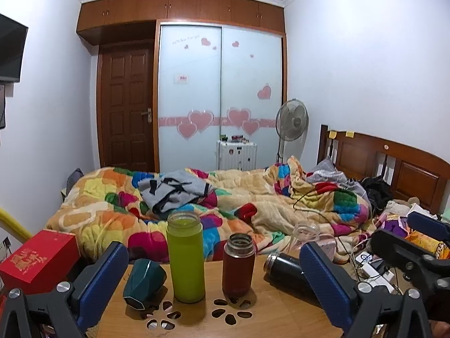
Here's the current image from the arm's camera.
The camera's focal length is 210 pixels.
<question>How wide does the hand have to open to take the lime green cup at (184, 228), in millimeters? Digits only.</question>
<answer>58</answer>
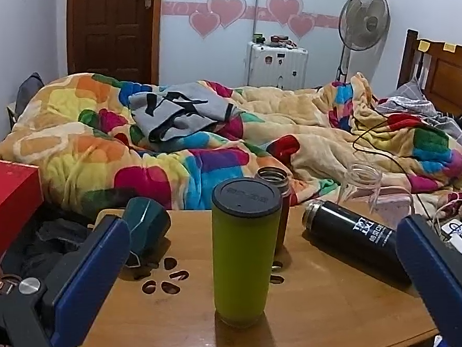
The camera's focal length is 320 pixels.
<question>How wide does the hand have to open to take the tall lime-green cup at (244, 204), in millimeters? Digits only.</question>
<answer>59</answer>
